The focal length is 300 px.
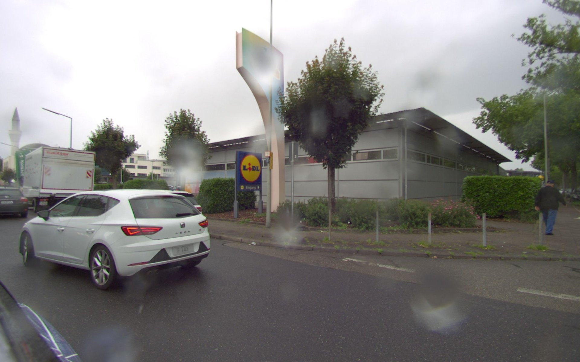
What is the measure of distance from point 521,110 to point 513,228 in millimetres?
19743

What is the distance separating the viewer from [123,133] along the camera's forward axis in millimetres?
28607

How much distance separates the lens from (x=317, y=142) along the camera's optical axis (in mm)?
11547

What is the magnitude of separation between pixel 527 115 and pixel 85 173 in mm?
32085

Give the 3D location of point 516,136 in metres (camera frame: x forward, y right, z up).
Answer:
(26.35, 20.21, 3.74)

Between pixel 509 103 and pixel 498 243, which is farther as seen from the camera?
pixel 509 103

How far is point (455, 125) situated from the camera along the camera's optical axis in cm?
1764

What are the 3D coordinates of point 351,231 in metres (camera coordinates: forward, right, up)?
(9.67, 2.11, -1.62)

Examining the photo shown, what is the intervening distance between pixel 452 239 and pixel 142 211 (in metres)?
7.87

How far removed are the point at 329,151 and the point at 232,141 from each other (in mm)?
12893

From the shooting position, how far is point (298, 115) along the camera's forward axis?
1111 cm

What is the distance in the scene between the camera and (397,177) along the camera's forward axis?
15.8 meters

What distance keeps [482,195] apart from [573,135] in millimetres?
16459

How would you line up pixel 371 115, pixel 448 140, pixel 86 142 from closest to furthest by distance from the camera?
1. pixel 371 115
2. pixel 448 140
3. pixel 86 142

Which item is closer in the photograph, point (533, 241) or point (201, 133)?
point (533, 241)

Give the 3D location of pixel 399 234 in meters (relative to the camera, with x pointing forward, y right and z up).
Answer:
(9.18, 3.46, -1.62)

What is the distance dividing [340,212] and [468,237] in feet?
16.2

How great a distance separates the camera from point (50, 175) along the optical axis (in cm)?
1665

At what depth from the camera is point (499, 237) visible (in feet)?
27.1

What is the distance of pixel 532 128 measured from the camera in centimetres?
2260

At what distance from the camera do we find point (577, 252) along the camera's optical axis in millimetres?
6760

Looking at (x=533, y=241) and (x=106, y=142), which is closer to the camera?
(x=533, y=241)

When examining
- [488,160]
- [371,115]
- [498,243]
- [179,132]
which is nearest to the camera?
[498,243]
